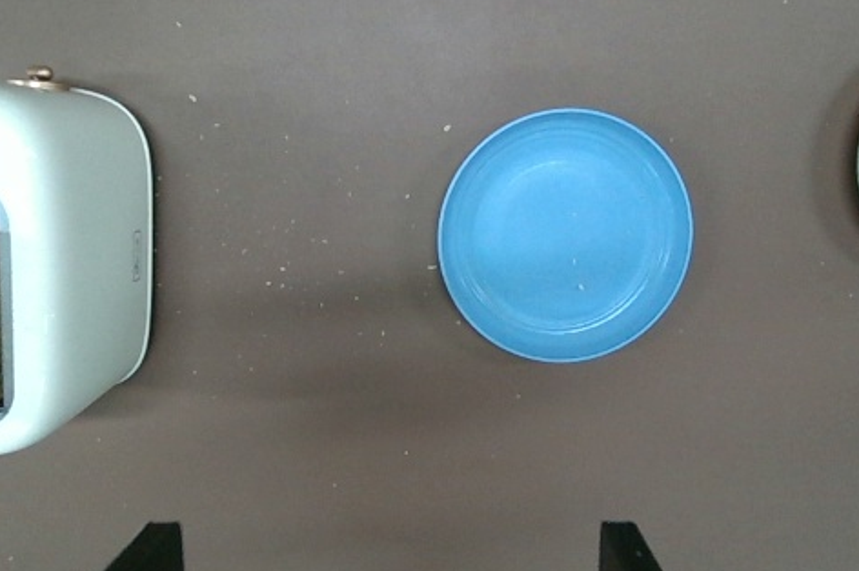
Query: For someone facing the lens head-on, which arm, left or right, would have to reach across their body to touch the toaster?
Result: Left
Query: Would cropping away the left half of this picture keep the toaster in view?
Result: No
